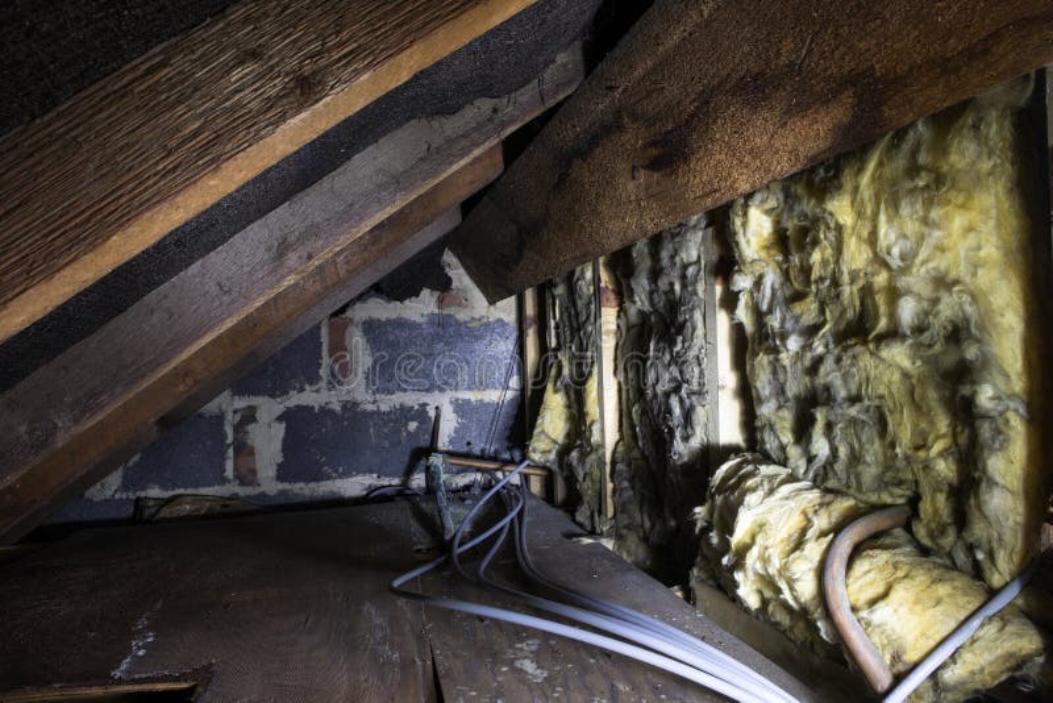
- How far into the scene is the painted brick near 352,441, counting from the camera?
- 188 centimetres
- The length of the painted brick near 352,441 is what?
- 42 centimetres
